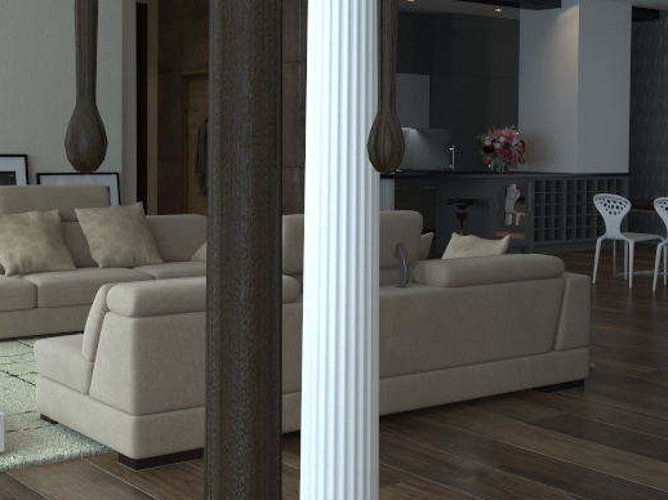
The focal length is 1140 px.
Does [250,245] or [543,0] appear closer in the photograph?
[250,245]

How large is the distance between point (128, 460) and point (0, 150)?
17.6 feet

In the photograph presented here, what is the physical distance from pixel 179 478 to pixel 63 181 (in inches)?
223

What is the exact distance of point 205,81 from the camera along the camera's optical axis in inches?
494

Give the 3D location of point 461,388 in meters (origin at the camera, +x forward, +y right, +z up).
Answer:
(5.42, 0.60, -0.65)

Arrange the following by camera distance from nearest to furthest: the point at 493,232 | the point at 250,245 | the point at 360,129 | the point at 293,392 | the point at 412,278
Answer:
1. the point at 250,245
2. the point at 360,129
3. the point at 293,392
4. the point at 412,278
5. the point at 493,232

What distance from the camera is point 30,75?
30.9 feet

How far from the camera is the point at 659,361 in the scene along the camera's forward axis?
6.62 meters

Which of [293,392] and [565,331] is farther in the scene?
[565,331]

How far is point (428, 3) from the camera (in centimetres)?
1393

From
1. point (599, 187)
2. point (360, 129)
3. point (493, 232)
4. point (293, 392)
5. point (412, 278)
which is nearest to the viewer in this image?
point (360, 129)

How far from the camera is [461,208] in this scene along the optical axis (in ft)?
39.7

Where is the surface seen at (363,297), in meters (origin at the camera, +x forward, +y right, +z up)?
(2.63, 0.07, -0.11)

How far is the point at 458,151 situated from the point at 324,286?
12.6 m

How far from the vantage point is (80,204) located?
8159 mm

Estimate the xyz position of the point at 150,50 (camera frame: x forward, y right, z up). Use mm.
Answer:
(13160, -2082, 2272)

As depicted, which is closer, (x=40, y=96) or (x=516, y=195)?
(x=40, y=96)

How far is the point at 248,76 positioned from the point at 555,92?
532 inches

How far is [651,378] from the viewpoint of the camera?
6.15 meters

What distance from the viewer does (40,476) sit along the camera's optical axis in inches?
176

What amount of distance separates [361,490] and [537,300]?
316 cm

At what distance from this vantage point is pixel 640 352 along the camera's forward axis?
22.7 feet

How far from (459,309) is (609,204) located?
5168 millimetres
